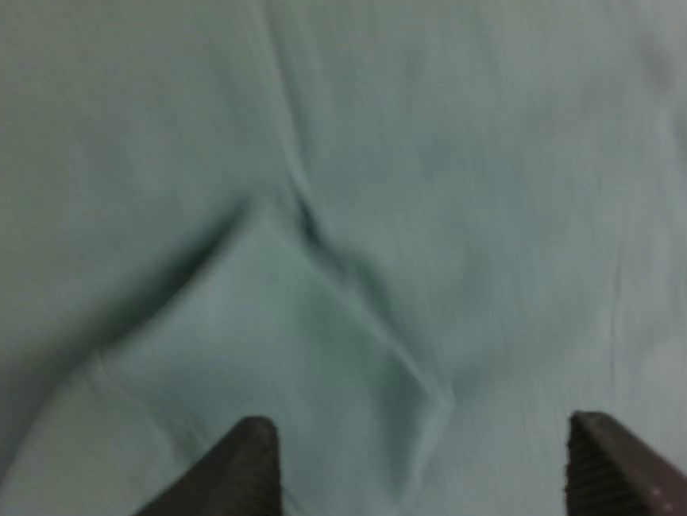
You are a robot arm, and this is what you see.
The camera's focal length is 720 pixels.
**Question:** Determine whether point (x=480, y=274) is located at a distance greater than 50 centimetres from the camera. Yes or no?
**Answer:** No

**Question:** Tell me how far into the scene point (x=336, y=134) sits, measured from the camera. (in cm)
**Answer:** Approx. 22.0 centimetres

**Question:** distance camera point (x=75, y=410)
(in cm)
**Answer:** Approx. 22.5 centimetres

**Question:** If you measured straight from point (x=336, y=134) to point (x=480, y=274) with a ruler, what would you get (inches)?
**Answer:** Approx. 2.4 inches

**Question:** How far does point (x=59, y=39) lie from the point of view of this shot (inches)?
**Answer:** Approx. 8.6 inches

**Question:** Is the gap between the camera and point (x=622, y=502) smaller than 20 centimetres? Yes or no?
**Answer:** Yes

